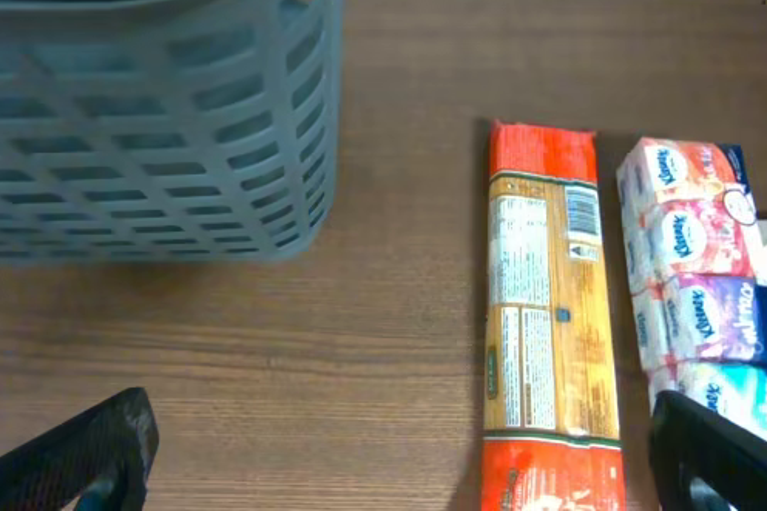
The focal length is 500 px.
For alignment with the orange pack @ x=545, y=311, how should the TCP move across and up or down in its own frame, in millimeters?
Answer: Right 92 mm, then down 112 mm
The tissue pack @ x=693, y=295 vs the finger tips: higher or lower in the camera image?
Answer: Higher
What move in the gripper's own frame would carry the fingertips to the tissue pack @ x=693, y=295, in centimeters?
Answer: Right 17.9 cm, then down 9.3 cm, then forward 19.4 cm
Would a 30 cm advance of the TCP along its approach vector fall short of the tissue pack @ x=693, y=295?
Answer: No
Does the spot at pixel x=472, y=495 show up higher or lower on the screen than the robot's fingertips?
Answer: Lower
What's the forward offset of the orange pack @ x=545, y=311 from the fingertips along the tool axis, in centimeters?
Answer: 20.5 cm
